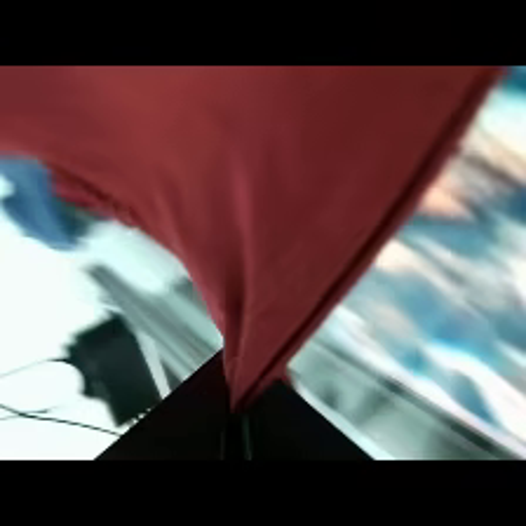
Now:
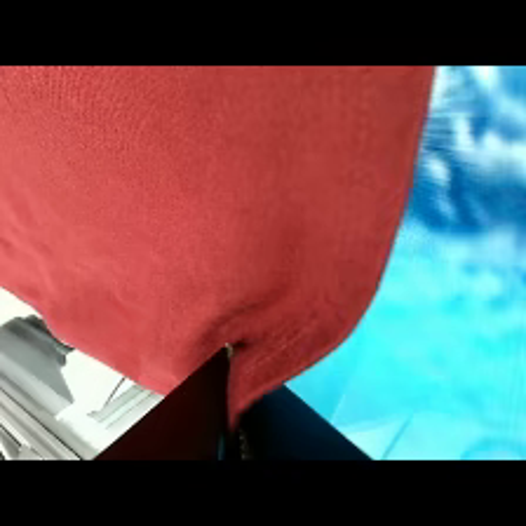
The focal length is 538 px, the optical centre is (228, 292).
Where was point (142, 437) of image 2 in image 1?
on the gripper
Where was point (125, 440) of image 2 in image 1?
on the gripper
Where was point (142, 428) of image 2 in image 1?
on the gripper
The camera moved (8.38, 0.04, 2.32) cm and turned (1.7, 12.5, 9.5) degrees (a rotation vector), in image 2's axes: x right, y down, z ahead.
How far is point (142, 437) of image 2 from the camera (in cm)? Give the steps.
Same point in image 1: it moves with the camera, so can't triangulate
Depth by eye ≈ 13.1 cm
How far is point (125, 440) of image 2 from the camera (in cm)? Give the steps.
Same point in image 1: it moves with the camera, so can't triangulate
Depth by eye ≈ 13.1 cm
